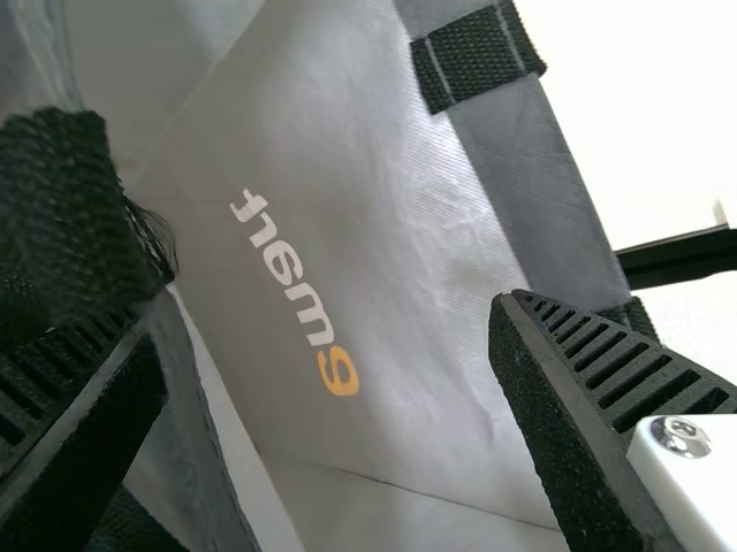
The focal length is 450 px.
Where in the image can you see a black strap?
(69, 219)

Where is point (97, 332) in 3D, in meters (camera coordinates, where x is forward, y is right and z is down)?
(0.092, -0.056, 0.012)

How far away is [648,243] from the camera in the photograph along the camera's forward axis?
16.77 inches

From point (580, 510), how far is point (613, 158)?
438 millimetres

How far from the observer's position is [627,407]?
7.2cm

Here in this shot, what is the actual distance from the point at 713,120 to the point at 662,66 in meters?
0.06

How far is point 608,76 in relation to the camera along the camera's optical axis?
41.2 cm

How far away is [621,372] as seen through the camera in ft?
0.26

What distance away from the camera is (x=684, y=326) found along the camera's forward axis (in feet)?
1.40

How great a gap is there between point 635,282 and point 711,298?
0.06 metres

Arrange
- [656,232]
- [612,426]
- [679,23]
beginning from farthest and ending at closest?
1. [656,232]
2. [679,23]
3. [612,426]

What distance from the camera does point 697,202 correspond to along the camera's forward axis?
1.280ft

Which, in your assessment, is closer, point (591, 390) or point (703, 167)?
point (591, 390)

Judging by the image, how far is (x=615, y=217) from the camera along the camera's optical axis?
0.44m

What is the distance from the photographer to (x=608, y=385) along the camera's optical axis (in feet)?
0.25

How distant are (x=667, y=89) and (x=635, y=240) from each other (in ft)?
0.45

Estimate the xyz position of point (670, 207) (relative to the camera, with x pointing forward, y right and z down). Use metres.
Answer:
(0.406, 0.273, -0.061)

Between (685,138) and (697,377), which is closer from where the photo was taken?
(697,377)
